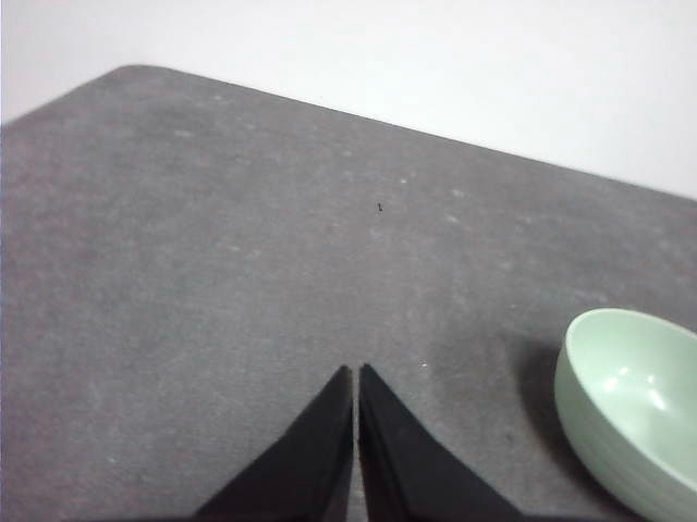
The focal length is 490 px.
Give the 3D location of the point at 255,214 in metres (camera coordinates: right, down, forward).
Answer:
(-0.083, -0.039, 0.407)

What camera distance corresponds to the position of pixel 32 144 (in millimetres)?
410

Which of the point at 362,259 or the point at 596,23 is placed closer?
the point at 362,259

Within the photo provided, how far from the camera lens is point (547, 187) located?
25.34 inches

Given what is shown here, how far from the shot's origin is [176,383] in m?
0.25

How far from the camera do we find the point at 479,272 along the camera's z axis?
0.42 meters

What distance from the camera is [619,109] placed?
68.6cm

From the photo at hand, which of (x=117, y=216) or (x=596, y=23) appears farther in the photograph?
(x=596, y=23)

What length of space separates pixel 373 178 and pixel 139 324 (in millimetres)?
313

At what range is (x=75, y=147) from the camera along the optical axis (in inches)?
16.63

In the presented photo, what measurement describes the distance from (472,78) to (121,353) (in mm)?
571

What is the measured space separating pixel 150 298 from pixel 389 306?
155 mm

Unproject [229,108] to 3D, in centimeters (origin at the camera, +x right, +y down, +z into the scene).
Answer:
(-15.4, -18.6, 59.8)

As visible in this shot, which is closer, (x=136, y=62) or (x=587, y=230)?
(x=587, y=230)

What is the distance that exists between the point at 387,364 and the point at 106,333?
6.21 inches

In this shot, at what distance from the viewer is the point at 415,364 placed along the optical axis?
0.31 meters

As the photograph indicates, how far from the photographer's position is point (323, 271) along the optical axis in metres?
0.36

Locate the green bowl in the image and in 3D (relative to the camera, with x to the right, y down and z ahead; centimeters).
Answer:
(638, 408), at (17.5, 9.1, 30.8)
